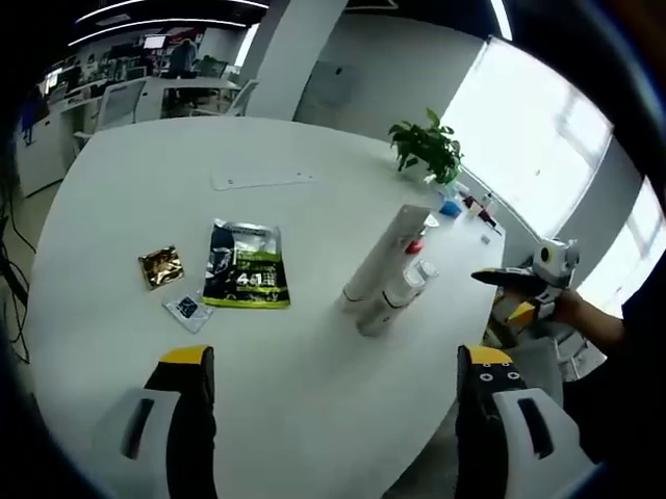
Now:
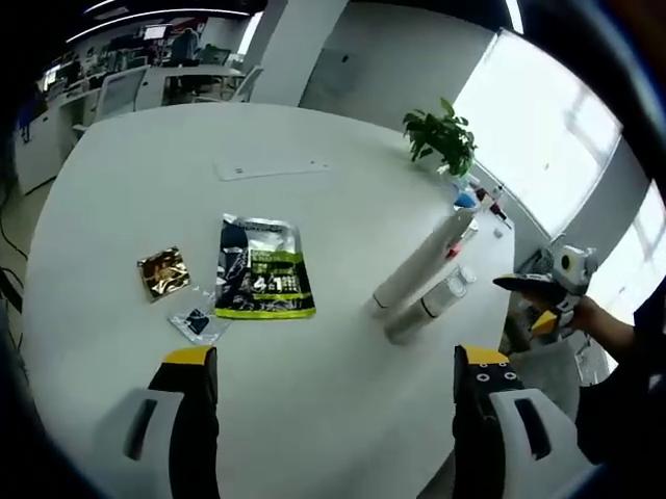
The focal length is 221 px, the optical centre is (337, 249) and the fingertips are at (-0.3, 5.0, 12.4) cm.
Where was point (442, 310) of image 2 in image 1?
[404, 301]
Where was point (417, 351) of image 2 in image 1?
[387, 344]
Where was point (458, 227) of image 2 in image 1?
[411, 222]
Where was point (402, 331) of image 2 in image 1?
[369, 322]
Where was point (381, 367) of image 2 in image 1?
[352, 358]
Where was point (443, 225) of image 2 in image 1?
[395, 220]
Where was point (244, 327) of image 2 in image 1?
[227, 314]
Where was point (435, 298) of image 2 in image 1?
[395, 290]
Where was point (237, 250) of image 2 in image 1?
[225, 250]
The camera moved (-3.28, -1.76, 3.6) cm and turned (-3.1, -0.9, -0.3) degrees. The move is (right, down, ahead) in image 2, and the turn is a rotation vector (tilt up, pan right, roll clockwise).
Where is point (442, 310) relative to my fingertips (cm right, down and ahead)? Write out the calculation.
Match in image 1: (404, 301)
Lens distortion: too large to triangulate
Depth ≈ 21.2 cm
Right of the camera ≈ 11.4 cm
Down from the camera ≈ 6.5 cm
Offset = (right, down, depth) − fingertips = (11.4, 6.5, 21.2) − (-0.3, 5.0, 12.4) = (11.7, 1.5, 8.8) cm
Between the fingers? no
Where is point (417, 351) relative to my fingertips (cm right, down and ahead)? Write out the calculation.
Match in image 1: (387, 344)
Lens distortion: too large to triangulate
Depth ≈ 27.3 cm
Right of the camera ≈ 11.4 cm
Down from the camera ≈ 14.5 cm
Offset = (right, down, depth) − fingertips = (11.4, 14.5, 27.3) − (-0.3, 5.0, 12.4) = (11.7, 9.5, 14.9) cm
Between the fingers? no
